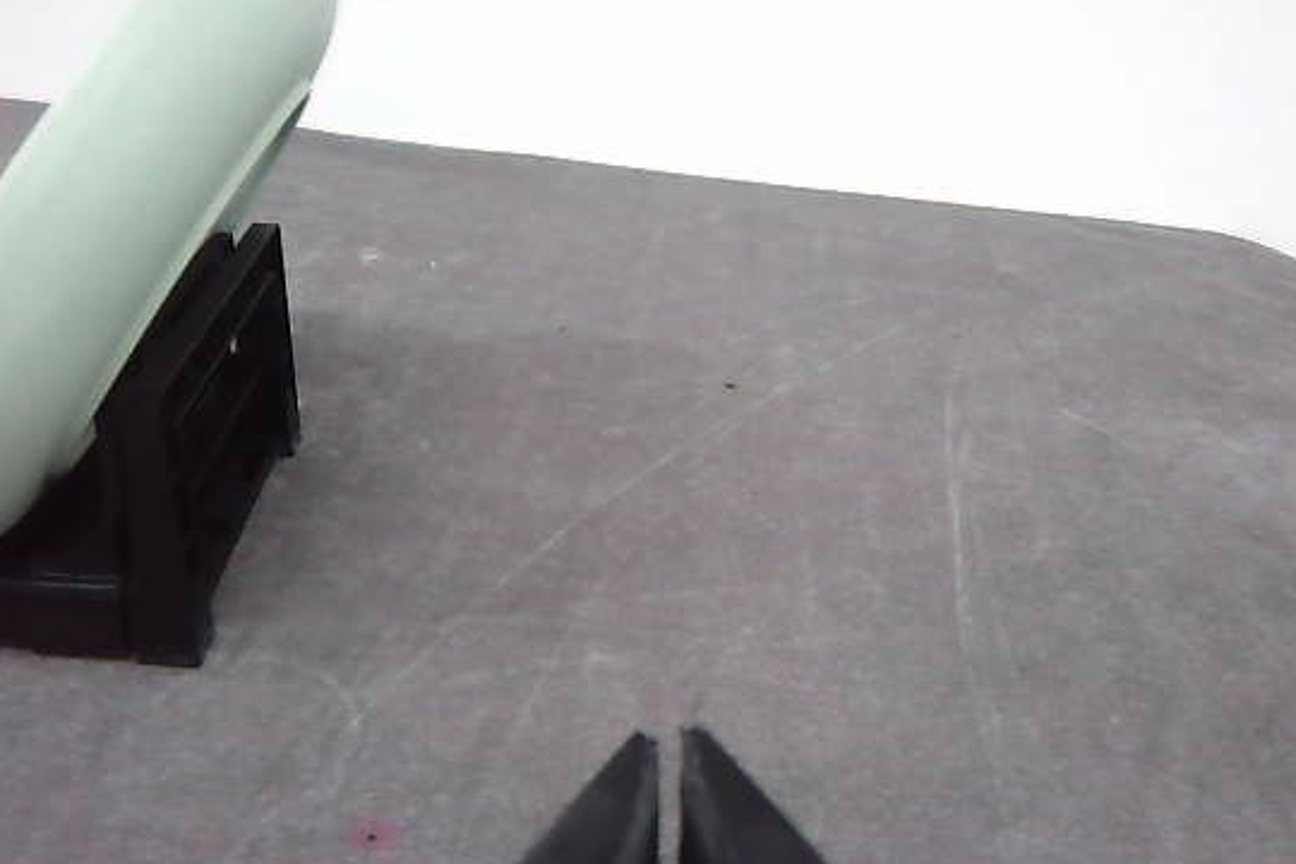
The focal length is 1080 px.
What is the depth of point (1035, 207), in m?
0.69
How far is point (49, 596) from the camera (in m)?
0.27
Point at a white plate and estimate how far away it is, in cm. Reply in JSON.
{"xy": [147, 162], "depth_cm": 20.6}
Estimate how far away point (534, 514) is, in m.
0.36
